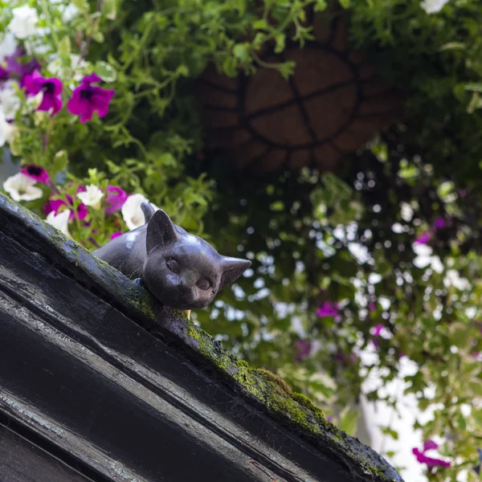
Can I get the width of the magenta petunia flower at (89, 99)?
About 0.07 m.
how long the hanging basket at (299, 106) is?
0.33 m end to end.
Which one is more in the foreground, the magenta petunia flower at (89, 99) or the cat statue at (171, 262)?
Looks like the cat statue.
